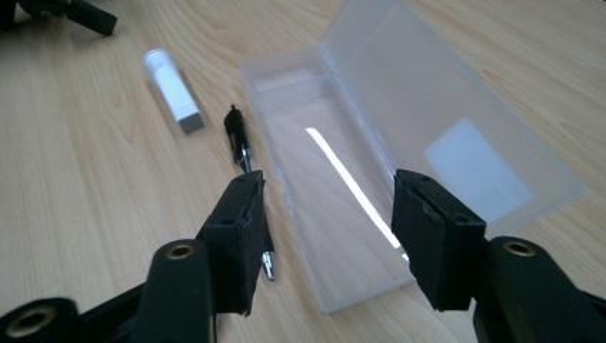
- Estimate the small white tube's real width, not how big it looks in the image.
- 1.8cm
